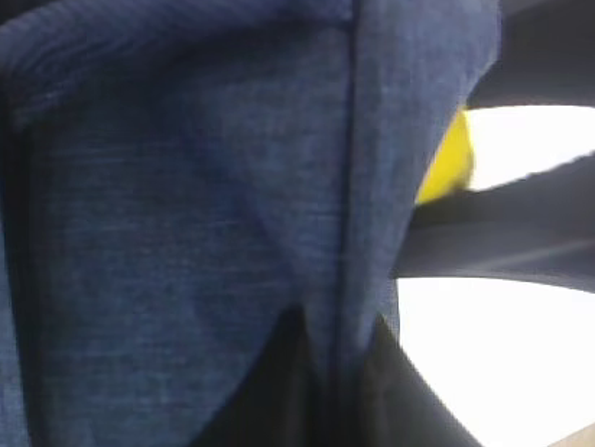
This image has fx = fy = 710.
range to pixel 161,184: 12 cm
pixel 389,415 camera depth: 8 cm
pixel 221,350 depth value: 12 cm
lens-to-pixel 126,428 distance: 12 cm
distance from camera to pixel 158,169: 12 cm
pixel 231,142 distance from lens: 11 cm
pixel 332,324 observed depth: 10 cm
